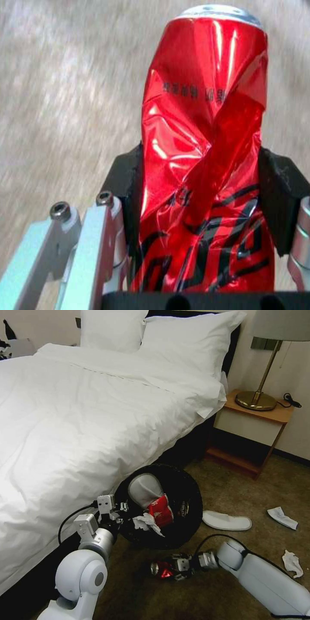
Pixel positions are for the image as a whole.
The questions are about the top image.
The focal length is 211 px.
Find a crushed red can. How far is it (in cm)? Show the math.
Pixel: (204, 163)
Opposite edges: (142, 148), (260, 148)
Span in pixels = 260 − 142 = 118 px
Actual span ≈ 6.4 cm
Distance from the camera = focal length × actual span / span in pixels = 211 × 6.4 / 118 = 11.4 cm
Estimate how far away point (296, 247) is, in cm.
8.8
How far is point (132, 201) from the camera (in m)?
0.09
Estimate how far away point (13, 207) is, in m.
0.17
